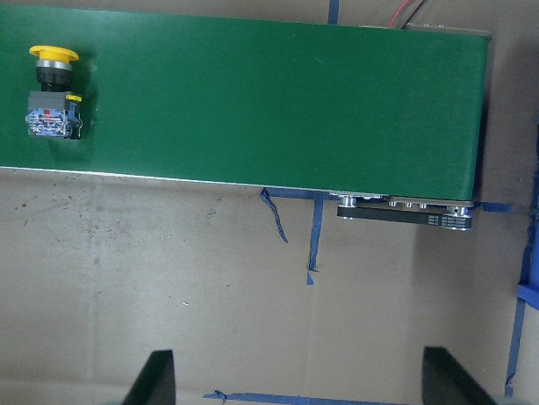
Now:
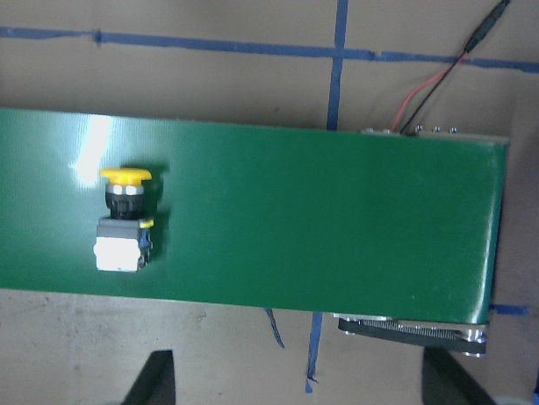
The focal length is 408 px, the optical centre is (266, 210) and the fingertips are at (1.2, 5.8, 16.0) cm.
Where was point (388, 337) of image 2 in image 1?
[382, 218]
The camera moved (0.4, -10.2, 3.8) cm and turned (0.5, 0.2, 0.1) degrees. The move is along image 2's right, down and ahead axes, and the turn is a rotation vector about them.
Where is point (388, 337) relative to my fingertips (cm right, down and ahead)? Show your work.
In image 1: (382, 218)
Lens distortion: small
Without the rotation = (382, 218) rotated by (-0.5, -0.2, -0.1) degrees = (381, 221)
Disparity in y = 221 - 337 = -116 px
Pixels from centre = 221 - 210 = 11 px
Depth = (focal length * move down - pixels from centre * move ahead) / disparity = (408 * (-10.2) - 11 * 3.8) / (-116) = (-4161.6 - 41.8) / (-116) = -4203.4 / (-116) = 36.2 cm
Right of the camera = (x - centre x) * depth / focal length = (388 - 266) * 36.2 / 408 = 10.8 cm
Down from the camera = (y - centre y) * depth / focal length = (337 - 210) * 36.2 / 408 = 11.3 cm
From the fingertips = (right, down, depth) - fingertips = (10.8, 11.3, 36.2) - (1.2, 5.8, 16.0) = (9.6, 5.5, 20.2) cm
Between the fingers? no
